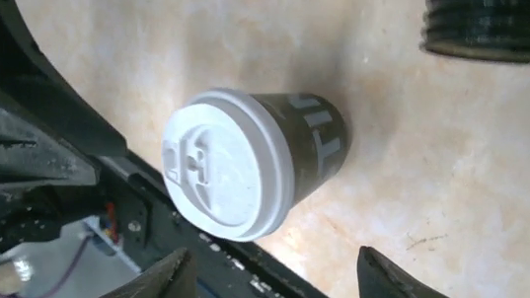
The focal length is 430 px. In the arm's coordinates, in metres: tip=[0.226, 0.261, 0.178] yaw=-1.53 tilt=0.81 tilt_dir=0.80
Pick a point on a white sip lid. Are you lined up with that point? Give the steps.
White sip lid: at (227, 165)
Where the gripper would land if it went straight down: (426, 168)
Offset right in the image ~ -0.076 m
Offset up in the image ~ 0.011 m
Image right, in the arm's axes = (cos(yaw), sin(yaw)) = (cos(-1.53), sin(-1.53)) = (0.041, -0.999)
Image up, in the arm's axes = (-sin(yaw), cos(yaw)) = (0.999, 0.041)
Move = offset right * image right + offset up * image up = -0.076 * (0.041, -0.999) + 0.011 * (0.999, 0.041) = (0.008, 0.076) m
New position = tip + move = (0.226, 0.261) + (0.008, 0.076) = (0.234, 0.337) m
Distance to move = sqrt(0.008**2 + 0.076**2) = 0.076 m
Lined up (within 0.02 m)? 0.076 >= 0.02, so no
